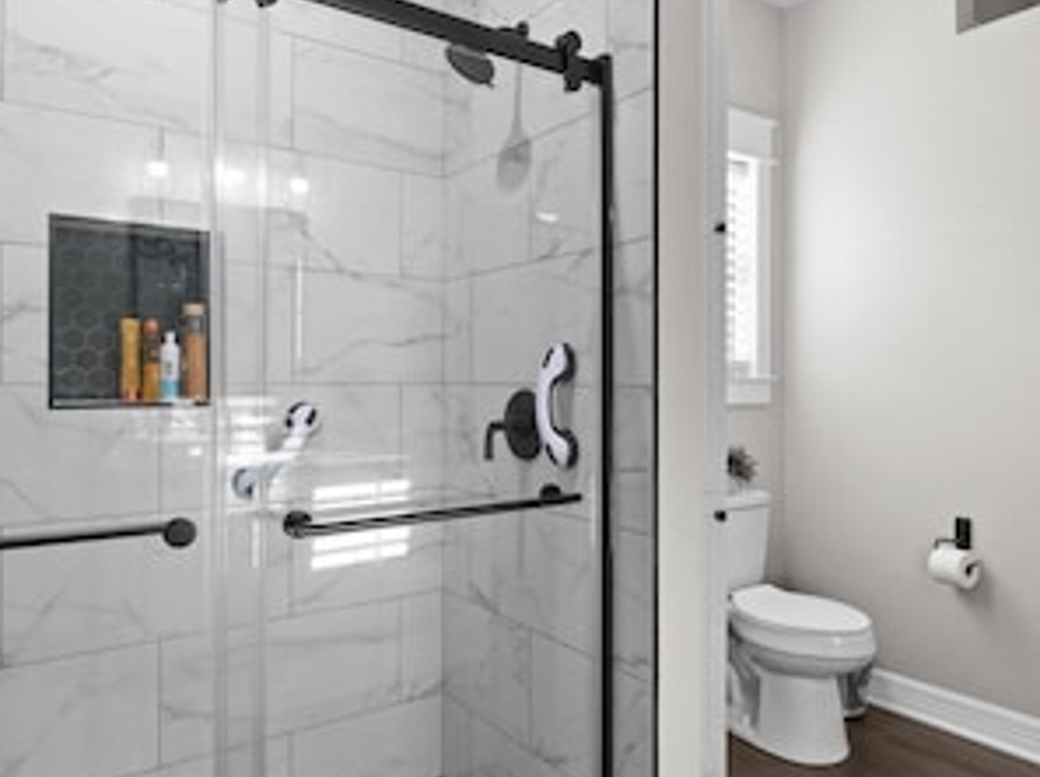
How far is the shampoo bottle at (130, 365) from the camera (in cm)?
152.1
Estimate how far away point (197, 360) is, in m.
1.479
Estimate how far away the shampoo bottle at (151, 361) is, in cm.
152.1
